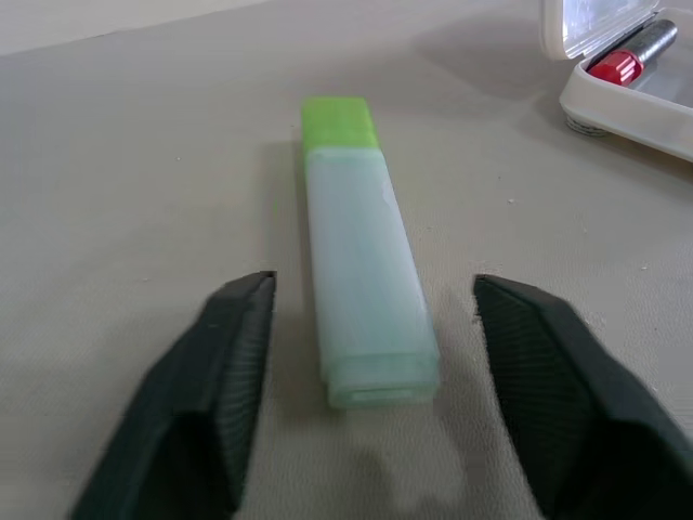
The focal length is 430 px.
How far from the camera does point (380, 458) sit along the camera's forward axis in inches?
3.55

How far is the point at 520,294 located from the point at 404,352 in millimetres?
26

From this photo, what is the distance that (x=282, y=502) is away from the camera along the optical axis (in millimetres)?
83

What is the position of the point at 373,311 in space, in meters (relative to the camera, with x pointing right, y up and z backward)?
(0.006, -0.011, -0.096)

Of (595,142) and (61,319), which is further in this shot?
(595,142)

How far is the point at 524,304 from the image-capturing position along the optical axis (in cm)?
7.8

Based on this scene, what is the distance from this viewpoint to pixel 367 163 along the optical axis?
0.438 feet

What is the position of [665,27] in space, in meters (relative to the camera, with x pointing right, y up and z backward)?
(0.163, 0.119, -0.216)

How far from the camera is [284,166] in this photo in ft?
0.522

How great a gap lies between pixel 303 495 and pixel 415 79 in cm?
19.7

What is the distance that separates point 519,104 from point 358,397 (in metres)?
0.177

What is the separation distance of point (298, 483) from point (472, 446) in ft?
0.124

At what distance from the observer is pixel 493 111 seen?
0.199 metres

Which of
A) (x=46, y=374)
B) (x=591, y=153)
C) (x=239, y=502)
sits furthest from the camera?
(x=591, y=153)

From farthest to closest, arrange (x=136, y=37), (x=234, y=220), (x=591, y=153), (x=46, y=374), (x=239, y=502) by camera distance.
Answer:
(x=136, y=37), (x=591, y=153), (x=234, y=220), (x=46, y=374), (x=239, y=502)

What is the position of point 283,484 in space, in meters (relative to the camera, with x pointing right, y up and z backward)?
(-0.012, -0.045, -0.085)

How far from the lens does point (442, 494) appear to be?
86mm

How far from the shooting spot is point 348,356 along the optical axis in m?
0.089

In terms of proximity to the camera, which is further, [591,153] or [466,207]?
[591,153]

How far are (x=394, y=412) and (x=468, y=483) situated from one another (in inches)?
0.81

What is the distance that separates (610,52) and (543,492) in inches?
8.10

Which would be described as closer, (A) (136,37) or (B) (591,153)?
(B) (591,153)

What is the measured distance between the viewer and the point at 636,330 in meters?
0.115
